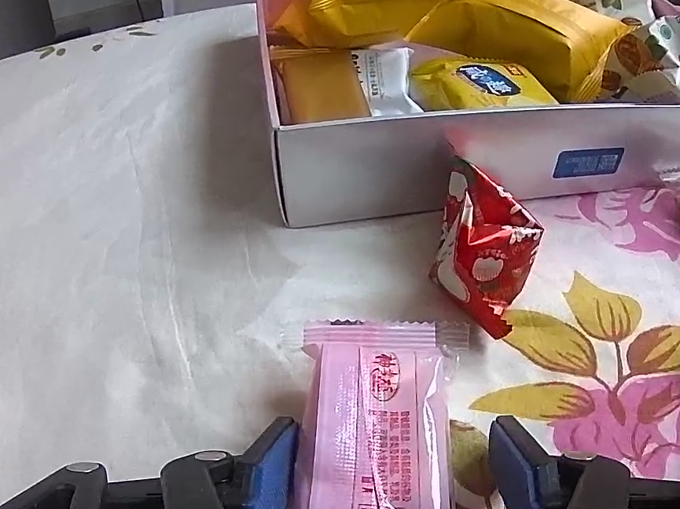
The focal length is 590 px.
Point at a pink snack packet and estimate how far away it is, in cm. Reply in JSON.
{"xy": [379, 453], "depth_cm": 13.8}
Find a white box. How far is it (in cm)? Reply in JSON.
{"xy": [509, 149], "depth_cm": 22.0}
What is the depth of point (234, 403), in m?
0.17
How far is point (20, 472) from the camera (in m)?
0.15
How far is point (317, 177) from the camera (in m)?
0.21
